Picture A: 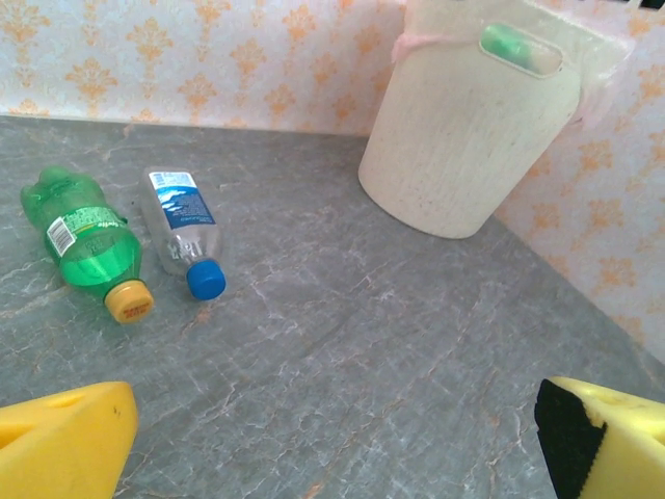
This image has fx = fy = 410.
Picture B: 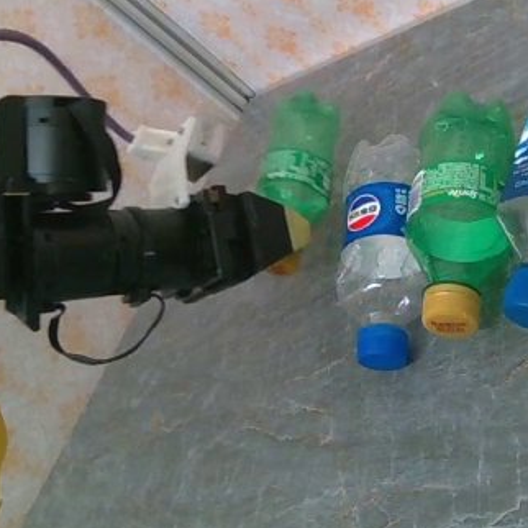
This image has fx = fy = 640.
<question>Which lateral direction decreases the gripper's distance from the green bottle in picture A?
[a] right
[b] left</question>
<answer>b</answer>
